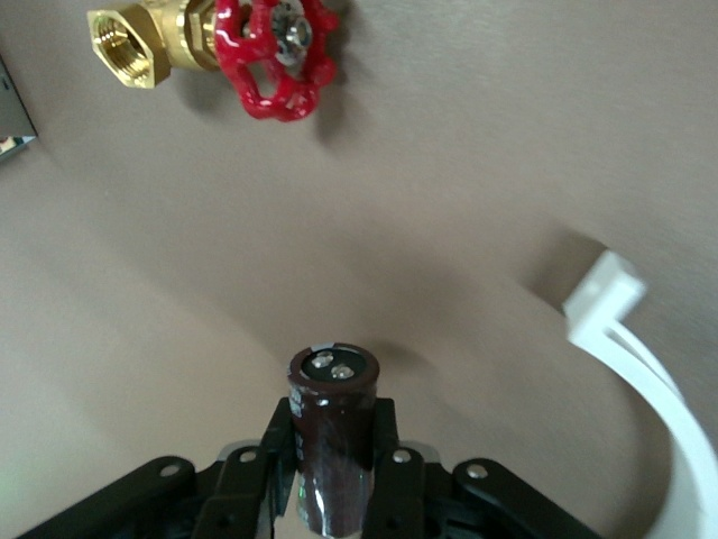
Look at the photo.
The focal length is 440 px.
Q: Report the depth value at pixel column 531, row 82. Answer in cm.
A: 13.6 cm
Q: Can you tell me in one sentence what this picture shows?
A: A black gripper holds a dark brown cylinder with two metal terminals above a plain surface, with a brass valve, a curved white object and part of a grey object nearby.
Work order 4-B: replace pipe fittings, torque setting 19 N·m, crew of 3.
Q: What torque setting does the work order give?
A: The work order gives a torque setting of 19 N·m.
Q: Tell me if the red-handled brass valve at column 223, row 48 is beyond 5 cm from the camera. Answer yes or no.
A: Yes
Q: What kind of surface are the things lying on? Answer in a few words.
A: A plain beige-grey surface
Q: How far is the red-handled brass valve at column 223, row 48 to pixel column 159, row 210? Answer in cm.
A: 10.3 cm
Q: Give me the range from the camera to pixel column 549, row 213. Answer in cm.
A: 14.5 cm
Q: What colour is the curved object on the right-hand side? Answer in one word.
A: White
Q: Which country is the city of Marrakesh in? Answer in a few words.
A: It is in Morocco
